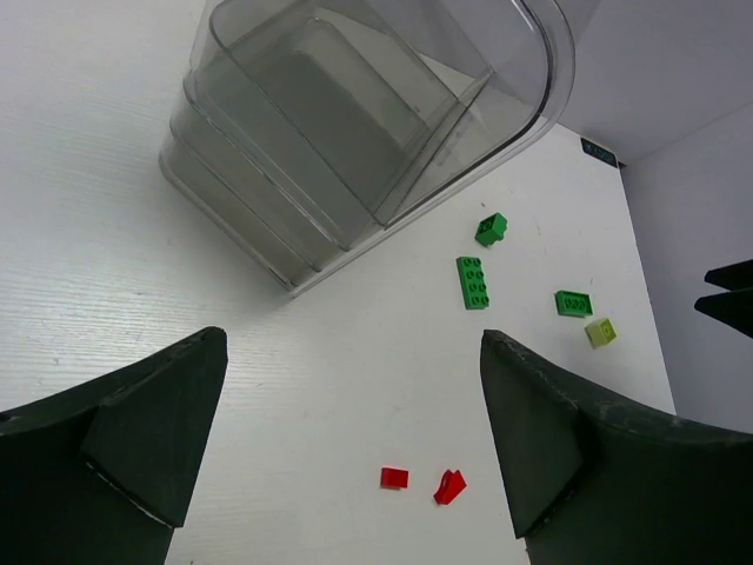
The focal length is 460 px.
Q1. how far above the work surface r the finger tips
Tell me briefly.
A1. The tips are 265mm up.

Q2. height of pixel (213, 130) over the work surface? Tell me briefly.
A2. It's 108mm up.

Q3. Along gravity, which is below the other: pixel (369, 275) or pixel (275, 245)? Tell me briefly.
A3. It's pixel (369, 275).

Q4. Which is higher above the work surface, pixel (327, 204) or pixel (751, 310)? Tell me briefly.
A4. Pixel (751, 310) is higher.

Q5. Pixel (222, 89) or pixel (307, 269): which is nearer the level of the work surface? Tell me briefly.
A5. It's pixel (307, 269).

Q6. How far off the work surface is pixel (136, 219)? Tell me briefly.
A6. Its height is 0mm.

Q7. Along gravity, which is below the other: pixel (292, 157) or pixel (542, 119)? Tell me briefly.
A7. Pixel (292, 157) is lower.

